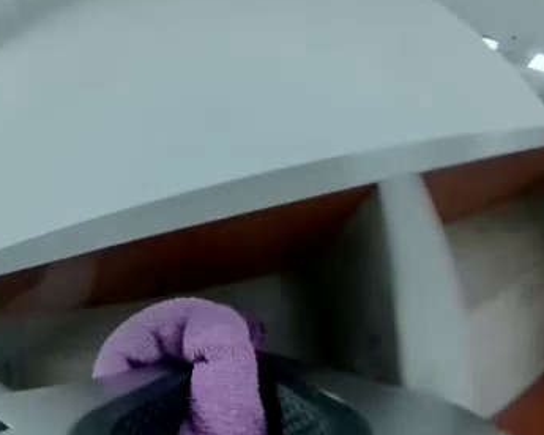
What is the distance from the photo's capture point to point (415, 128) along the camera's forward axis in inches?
10.81

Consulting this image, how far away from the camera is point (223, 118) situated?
0.264m

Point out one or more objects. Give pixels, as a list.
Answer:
- purple cloth (208, 399)

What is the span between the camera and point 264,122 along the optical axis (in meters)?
0.263

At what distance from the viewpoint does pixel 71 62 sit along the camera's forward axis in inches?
13.48

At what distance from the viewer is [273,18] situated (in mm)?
375

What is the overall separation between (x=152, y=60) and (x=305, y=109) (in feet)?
0.879

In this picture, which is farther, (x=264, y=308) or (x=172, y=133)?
(x=172, y=133)

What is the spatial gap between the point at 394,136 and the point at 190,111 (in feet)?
0.810

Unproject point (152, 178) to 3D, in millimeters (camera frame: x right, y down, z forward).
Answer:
(-126, -43, 229)

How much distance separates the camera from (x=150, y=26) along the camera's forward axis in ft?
1.238

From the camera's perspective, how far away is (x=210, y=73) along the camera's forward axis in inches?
11.82

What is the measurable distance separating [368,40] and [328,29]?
7.0cm

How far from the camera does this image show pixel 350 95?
0.949 feet

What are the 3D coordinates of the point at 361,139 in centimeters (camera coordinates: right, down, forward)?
(10.2, -8.7, 26.0)

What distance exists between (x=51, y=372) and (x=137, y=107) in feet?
1.089

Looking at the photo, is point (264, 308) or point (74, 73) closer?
point (264, 308)
